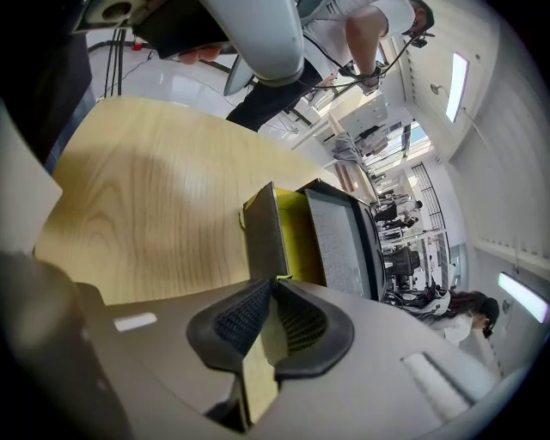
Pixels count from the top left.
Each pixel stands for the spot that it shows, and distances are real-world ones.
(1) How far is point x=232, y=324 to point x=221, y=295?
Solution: roughly 19mm
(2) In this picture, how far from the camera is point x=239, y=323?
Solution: 67mm from the camera.
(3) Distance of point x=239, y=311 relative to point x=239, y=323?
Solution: Close to 10mm.
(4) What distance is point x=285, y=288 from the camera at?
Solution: The depth is 91mm.
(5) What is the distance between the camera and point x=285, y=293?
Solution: 91mm, roughly.
